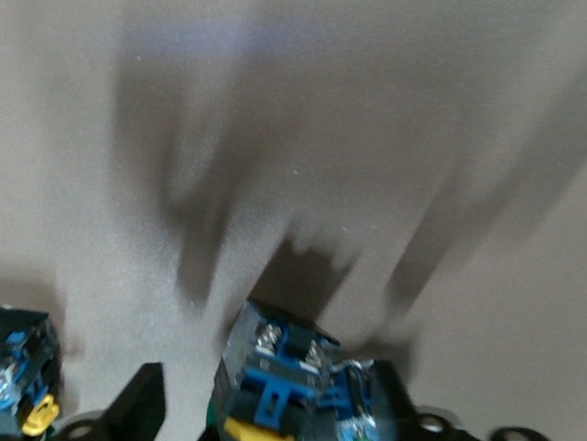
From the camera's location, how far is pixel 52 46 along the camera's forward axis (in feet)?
0.384

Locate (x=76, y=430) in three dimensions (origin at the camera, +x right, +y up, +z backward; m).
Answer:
(-0.056, -0.054, -0.107)

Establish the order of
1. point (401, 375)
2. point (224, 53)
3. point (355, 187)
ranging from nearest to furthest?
1. point (224, 53)
2. point (355, 187)
3. point (401, 375)

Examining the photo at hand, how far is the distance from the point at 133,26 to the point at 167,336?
0.391 ft

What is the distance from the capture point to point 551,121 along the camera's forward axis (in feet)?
0.420

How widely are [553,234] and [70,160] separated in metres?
0.168

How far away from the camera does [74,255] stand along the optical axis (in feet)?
0.506

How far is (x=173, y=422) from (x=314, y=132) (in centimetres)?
16.1

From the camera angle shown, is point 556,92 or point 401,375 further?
point 401,375

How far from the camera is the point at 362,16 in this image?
0.372 ft

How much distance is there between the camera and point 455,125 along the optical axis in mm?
129

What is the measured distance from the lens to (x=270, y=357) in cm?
13.7

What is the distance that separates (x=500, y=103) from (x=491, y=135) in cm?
1.0

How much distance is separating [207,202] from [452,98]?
0.084 meters

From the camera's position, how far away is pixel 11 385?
0.150m

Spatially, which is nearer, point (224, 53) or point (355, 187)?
point (224, 53)

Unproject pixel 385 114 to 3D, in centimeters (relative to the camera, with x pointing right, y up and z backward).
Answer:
(2.8, 3.2, -12.7)

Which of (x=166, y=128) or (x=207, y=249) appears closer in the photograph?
(x=166, y=128)

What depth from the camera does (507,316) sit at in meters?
0.170

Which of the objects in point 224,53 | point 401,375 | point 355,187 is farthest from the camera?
point 401,375

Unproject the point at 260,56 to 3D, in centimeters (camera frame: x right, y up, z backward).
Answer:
(-0.9, 4.6, -11.9)

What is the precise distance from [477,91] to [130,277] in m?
0.136

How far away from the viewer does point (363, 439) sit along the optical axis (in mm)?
167
